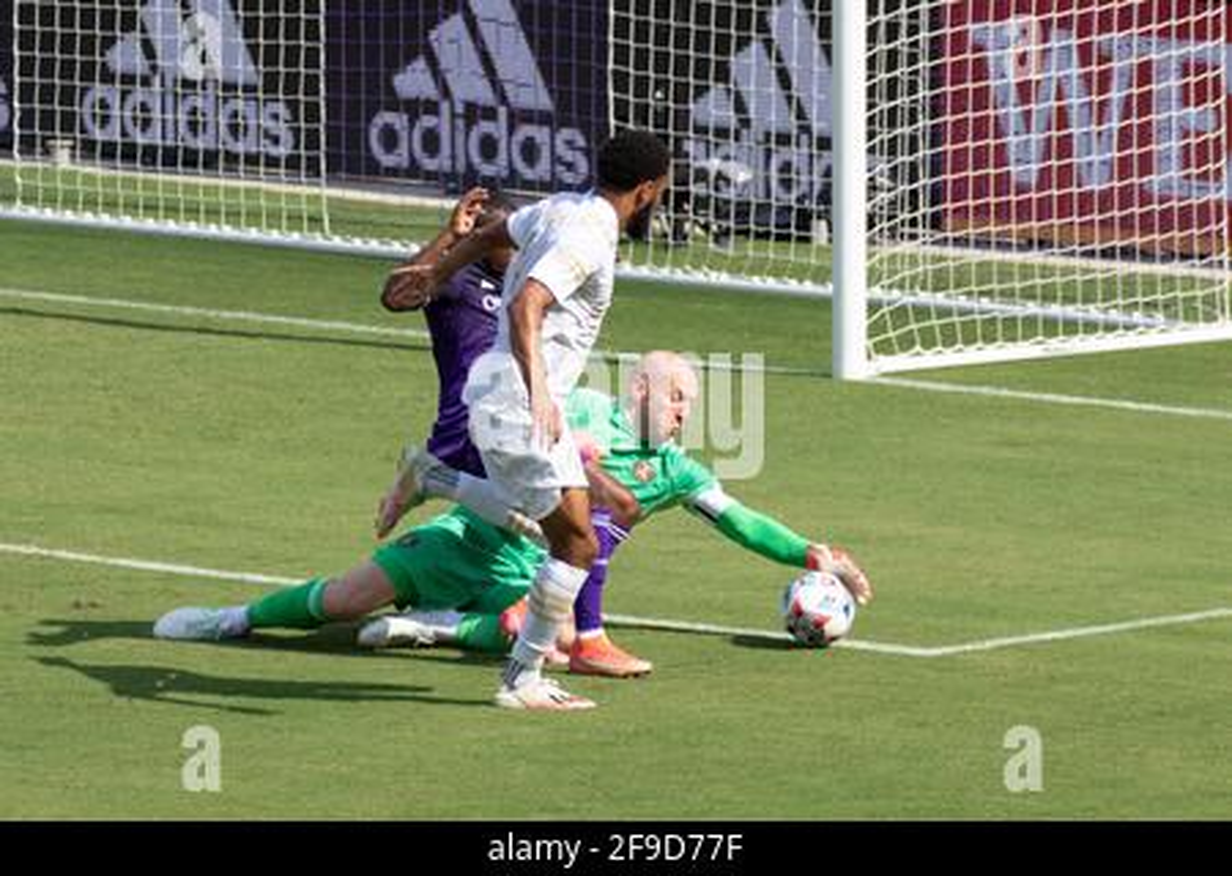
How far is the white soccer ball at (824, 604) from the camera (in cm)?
1317.6
